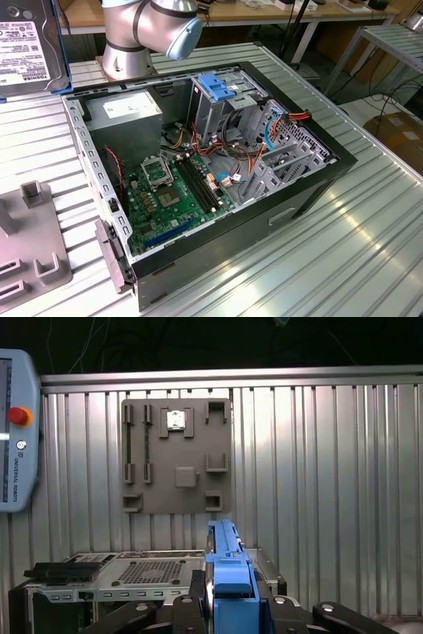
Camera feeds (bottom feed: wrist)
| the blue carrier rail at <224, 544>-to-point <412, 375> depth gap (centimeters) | 33.6 |
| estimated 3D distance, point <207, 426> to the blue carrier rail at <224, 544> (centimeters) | 35.3 |
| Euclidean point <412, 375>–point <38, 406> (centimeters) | 71.5 |
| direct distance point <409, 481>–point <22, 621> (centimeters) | 67.8 |
